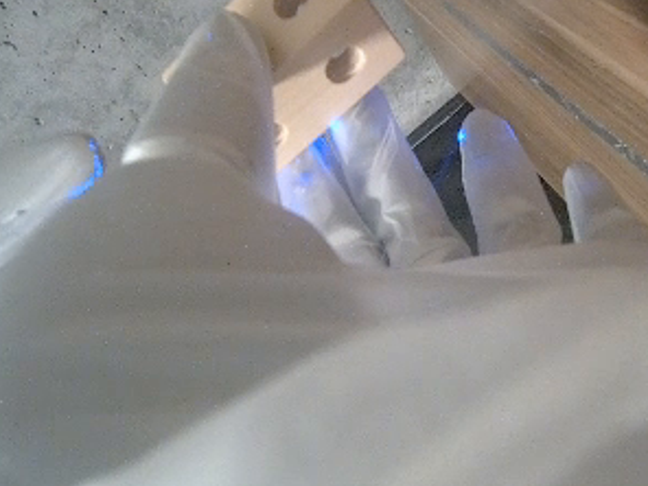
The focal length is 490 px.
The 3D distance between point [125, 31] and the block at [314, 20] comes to 614 millimetres.
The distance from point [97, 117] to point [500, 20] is 573 millimetres.
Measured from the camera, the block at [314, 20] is 143 millimetres away.
